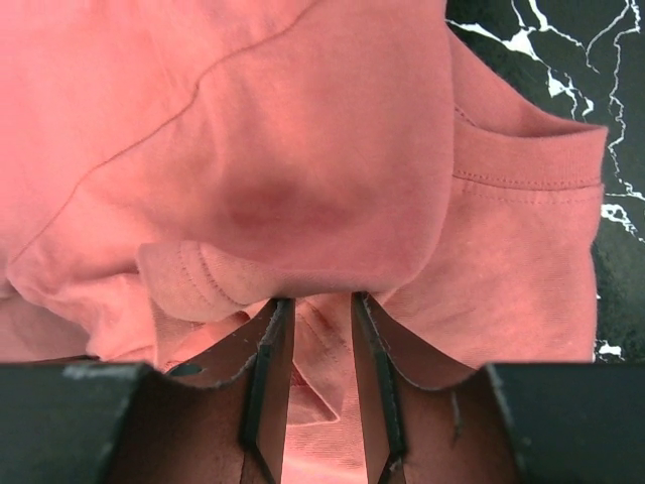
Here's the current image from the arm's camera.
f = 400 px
Compute the distance between the fingertips and the pink cloth at (x=216, y=156). Tell me briefly. 7.0 cm, roughly.
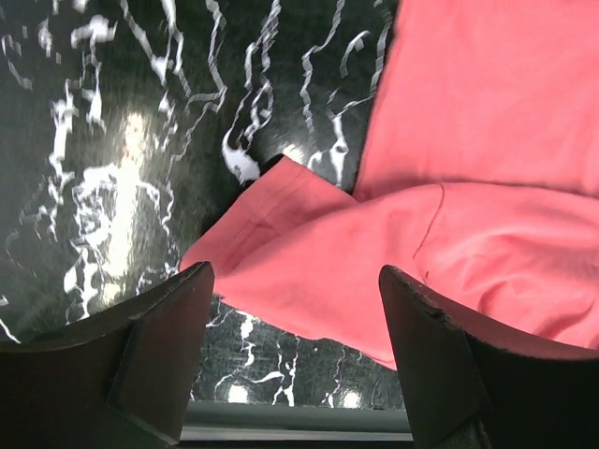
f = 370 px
Compute the distance between the fingertips and the pink cloth at (x=474, y=198). Tell me briefly. 15.6 cm, roughly.
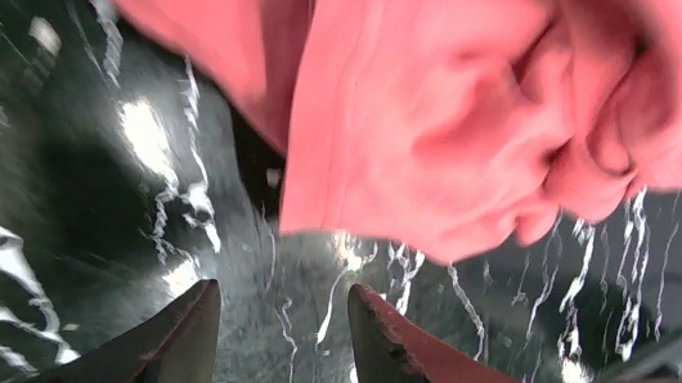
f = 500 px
Compute the distance between the fingertips and the pink cloth at (x=452, y=84). Tell me briefly. 8.7 cm, roughly.
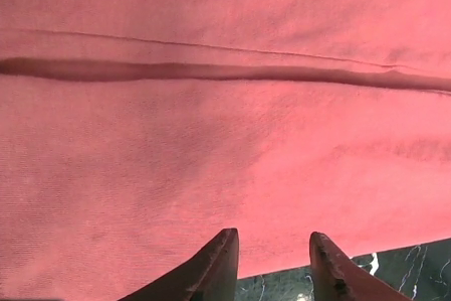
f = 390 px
Compute the distance between the fingertips and the cloth at (x=385, y=96). Tell me briefly. 10.4 cm, roughly.
